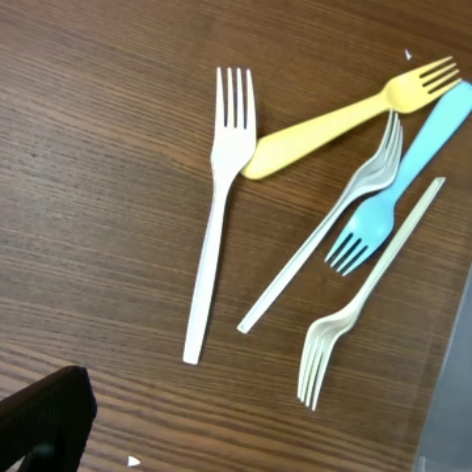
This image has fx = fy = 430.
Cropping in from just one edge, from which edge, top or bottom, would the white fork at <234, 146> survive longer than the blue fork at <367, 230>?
bottom
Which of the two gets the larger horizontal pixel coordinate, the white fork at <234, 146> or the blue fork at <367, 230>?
the blue fork
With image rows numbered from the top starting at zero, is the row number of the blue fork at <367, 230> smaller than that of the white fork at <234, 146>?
no
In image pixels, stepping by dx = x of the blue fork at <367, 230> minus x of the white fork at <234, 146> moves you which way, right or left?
right
